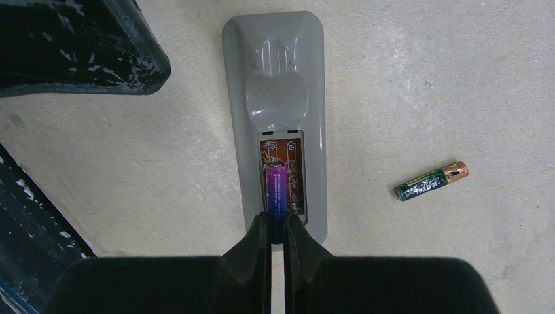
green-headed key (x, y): Not found.
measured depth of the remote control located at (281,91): 0.13 m.
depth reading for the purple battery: 0.14 m.
